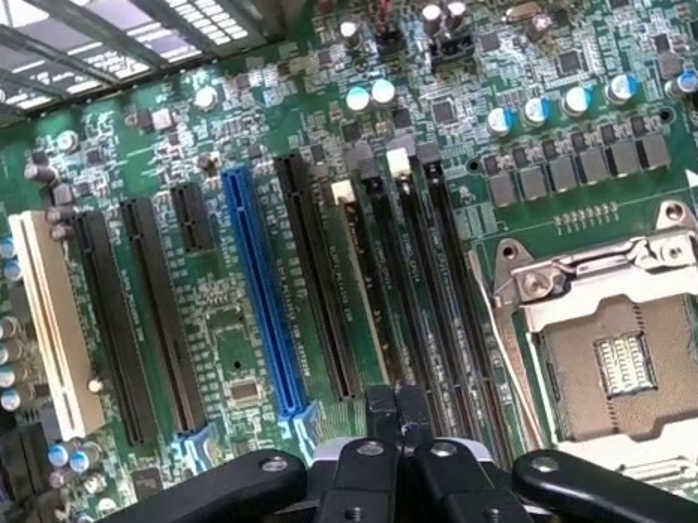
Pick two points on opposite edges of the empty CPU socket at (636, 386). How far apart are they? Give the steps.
Actual size: about 7.7 cm
Edge pixels: (598, 247), (658, 463)
Apparent size = sqrt((658 - 598)^2 + (463 - 247)^2) = 224 px
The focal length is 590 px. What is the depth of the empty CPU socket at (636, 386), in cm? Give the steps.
Depth = focal length * actual size / apparent size = 590 * 7.7 / 224 = 20.3 cm
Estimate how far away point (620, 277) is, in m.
0.195
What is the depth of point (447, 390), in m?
0.209
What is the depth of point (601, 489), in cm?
9.5
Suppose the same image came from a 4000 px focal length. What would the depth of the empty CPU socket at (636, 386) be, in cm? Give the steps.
Depth = focal length * actual size / apparent size = 4000 * 7.7 / 224 = 137.5 cm
